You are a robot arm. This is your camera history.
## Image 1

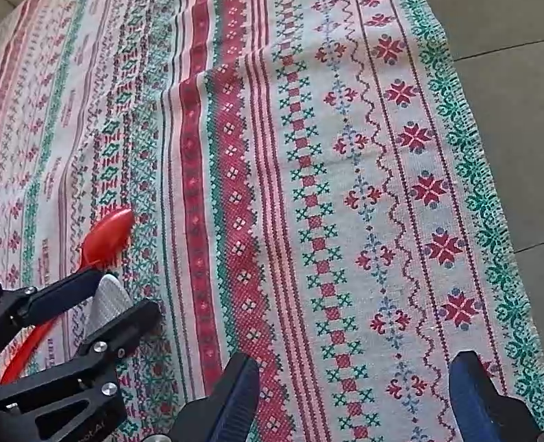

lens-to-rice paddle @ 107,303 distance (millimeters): 240
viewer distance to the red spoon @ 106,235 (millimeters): 248
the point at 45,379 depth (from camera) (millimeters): 159
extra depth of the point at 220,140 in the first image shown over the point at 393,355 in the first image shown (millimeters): 71
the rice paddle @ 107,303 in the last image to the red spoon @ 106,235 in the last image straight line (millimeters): 41
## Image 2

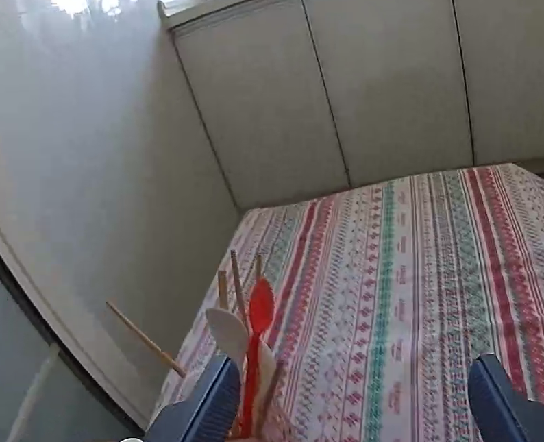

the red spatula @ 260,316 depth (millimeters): 335
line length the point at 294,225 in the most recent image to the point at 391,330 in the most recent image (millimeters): 333
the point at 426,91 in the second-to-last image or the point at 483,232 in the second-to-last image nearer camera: point at 483,232 in the second-to-last image
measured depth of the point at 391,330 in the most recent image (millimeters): 506
